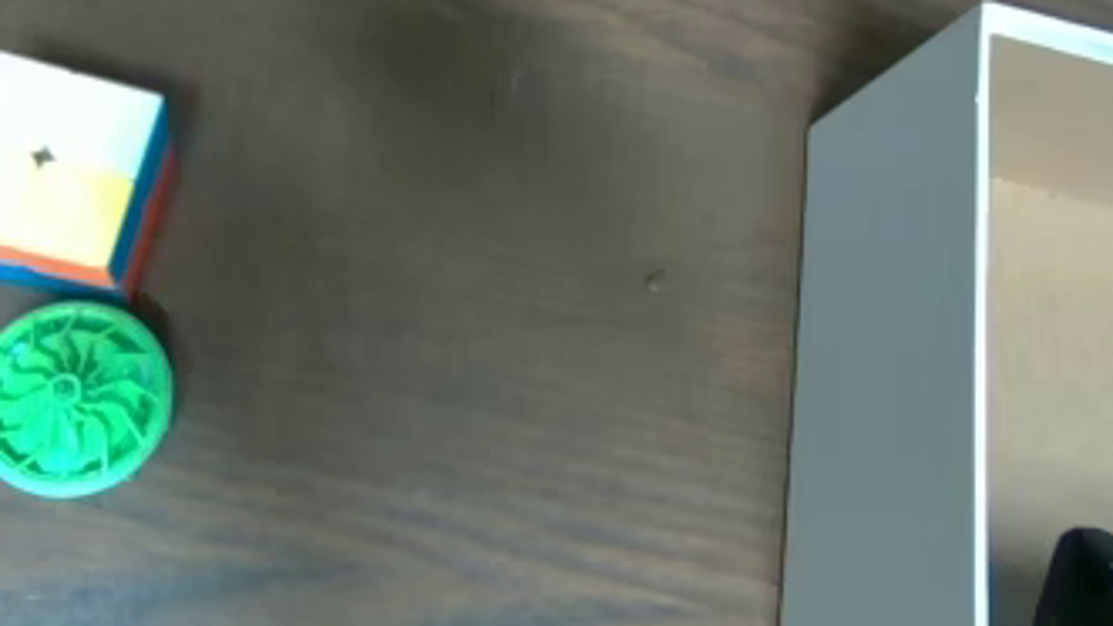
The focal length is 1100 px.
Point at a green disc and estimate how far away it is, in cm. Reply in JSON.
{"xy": [72, 402], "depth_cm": 28.7}
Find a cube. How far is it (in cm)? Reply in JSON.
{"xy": [45, 169], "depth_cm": 27.9}
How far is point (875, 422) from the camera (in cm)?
30.5
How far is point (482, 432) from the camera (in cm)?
33.6
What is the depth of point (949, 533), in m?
0.26
